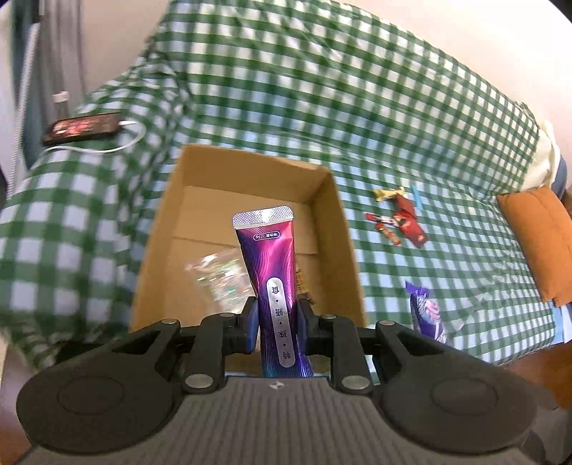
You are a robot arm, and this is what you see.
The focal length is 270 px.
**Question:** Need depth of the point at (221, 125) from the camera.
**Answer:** 69.0 cm.

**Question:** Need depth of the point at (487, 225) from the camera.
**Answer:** 76.1 cm.

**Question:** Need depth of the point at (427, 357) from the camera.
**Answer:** 6.5 cm.

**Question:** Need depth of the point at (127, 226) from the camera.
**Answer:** 40.7 cm.

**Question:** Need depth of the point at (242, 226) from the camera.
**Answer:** 16.7 cm.

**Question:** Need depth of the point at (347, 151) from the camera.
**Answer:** 75.6 cm.

